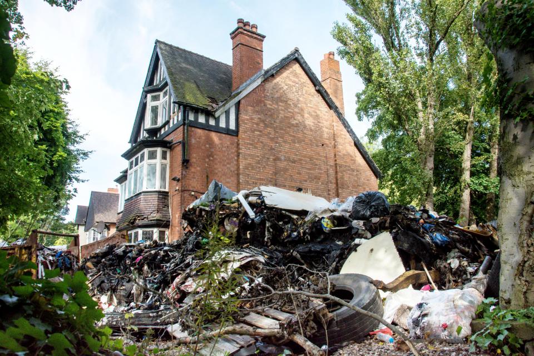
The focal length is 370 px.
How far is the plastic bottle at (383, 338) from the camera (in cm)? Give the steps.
Endpoints: (375, 335), (394, 340)
Real size: about 26.3 cm
Size in the image = sqrt((394 - 375)^2 + (340 - 335)^2) = 20 px
Depth = focal length * real size / size in the image = 370 * 26.3 / 20 = 486.6 cm
